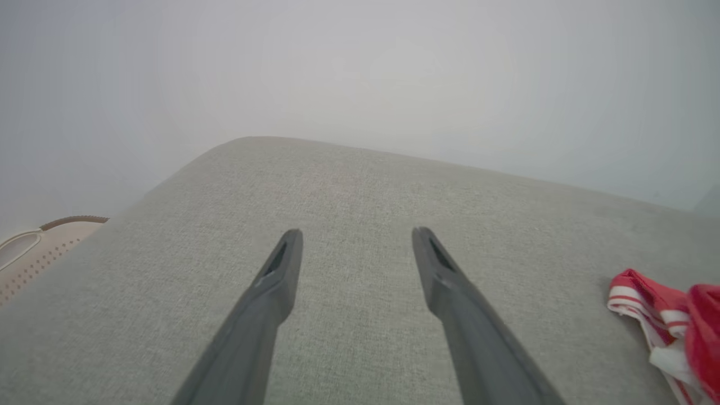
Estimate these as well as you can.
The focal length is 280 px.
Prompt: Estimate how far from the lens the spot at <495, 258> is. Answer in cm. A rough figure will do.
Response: Roughly 24 centimetres

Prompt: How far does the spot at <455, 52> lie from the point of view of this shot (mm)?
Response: Roughly 444 millimetres

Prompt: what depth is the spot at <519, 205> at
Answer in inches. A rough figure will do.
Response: Roughly 12 inches

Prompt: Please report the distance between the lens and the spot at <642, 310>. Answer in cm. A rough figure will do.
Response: Roughly 20 centimetres

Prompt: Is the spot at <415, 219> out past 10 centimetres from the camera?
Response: Yes

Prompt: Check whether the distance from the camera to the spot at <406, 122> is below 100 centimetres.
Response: Yes

